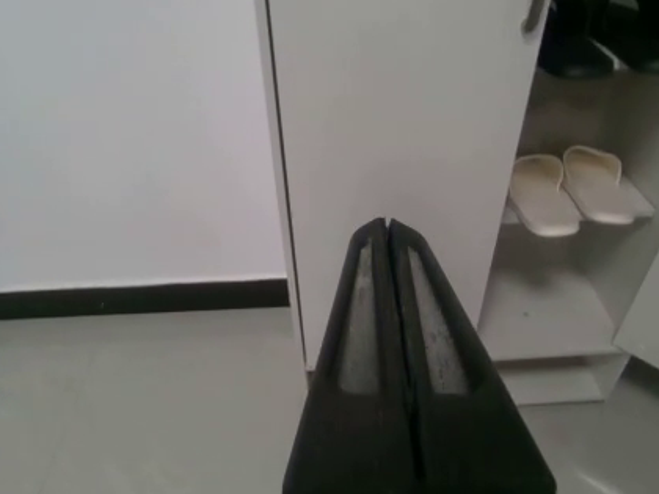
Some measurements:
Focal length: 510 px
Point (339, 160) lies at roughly 547mm from the camera.
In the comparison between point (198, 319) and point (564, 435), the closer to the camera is point (564, 435).
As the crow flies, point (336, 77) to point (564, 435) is 715mm.
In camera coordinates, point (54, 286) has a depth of 1004mm.
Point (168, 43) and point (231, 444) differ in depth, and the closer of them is point (168, 43).
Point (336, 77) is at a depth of 490mm.
